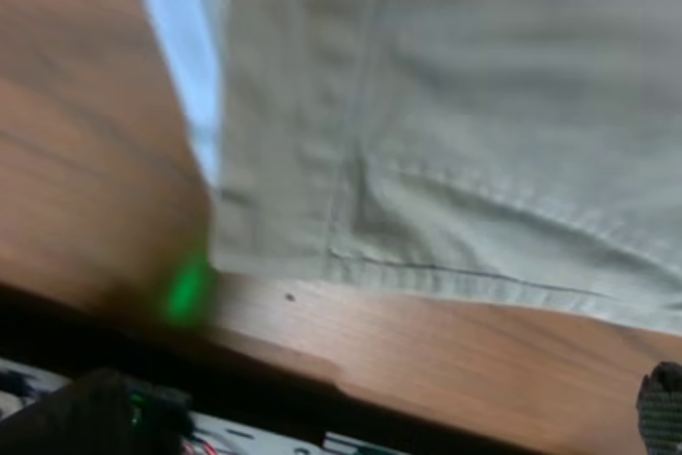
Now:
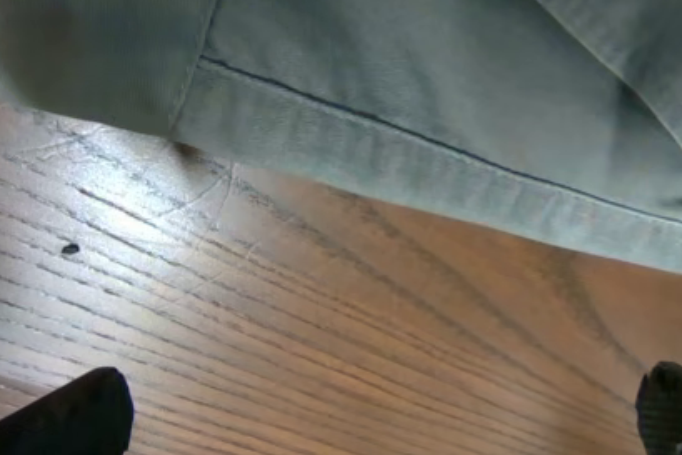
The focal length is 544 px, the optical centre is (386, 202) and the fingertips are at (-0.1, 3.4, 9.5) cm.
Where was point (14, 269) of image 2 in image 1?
[262, 302]
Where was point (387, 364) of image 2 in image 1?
[487, 359]
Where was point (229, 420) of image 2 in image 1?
[389, 373]
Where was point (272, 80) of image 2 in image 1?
[367, 260]
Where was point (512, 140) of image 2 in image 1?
[536, 271]
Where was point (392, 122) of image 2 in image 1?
[446, 267]
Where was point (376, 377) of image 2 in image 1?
[481, 365]
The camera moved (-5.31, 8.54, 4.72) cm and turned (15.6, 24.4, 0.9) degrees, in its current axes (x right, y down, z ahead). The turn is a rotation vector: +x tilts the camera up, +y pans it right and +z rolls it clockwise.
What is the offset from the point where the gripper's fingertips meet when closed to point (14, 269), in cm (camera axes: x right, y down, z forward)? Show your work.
Same point in image 1: (262, 302)
Lens distortion: small
Without the rotation = (262, 302) rotated by (-15.6, -24.4, -0.9) degrees = (-59, 522)
Shift in y = 522 - 269 = 253 px
Pixels from centre = 522 - 202 = 320 px
Depth = (focal length · move down - pixels from centre · move ahead) / shift = (544 · 8.54 - 320 · 4.72) / 253 = (4645.76 - 1510.4) / 253 = 3135.36 / 253 = 12.4 cm
Right of the camera = (x - centre x) · depth / focal length = (14 - 386) · 12.4 / 544 = -8.5 cm
Down from the camera = (y - centre y) · depth / focal length = (269 - 202) · 12.4 / 544 = 1.5 cm
From the fingertips = (right, down, depth) - fingertips = (-8.5, 1.5, 12.4) - (-0.1, 3.4, 9.5) = (-8.4, -1.9, 2.9) cm
Between the fingers? no
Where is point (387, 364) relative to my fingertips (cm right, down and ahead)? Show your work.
Same point in image 1: (487, 359)
Lens distortion: small
Without the rotation = (487, 359) rotated by (-15.6, -24.4, -0.9) degrees = (252, 543)
Shift in y = 543 - 364 = 179 px
Pixels from centre = 543 - 202 = 341 px
Depth = (focal length · move down - pixels from centre · move ahead) / shift = (544 · 8.54 - 341 · 4.72) / 179 = (4645.76 - 1609.52) / 179 = 3036.24 / 179 = 17.0 cm
Right of the camera = (x - centre x) · depth / focal length = (387 - 386) · 17.0 / 544 = 0.0 cm
Down from the camera = (y - centre y) · depth / focal length = (364 - 202) · 17.0 / 544 = 5.1 cm
From the fingertips = (right, down, depth) - fingertips = (0.0, 5.1, 17.0) - (-0.1, 3.4, 9.5) = (0.1, 1.7, 7.5) cm
Between the fingers? no
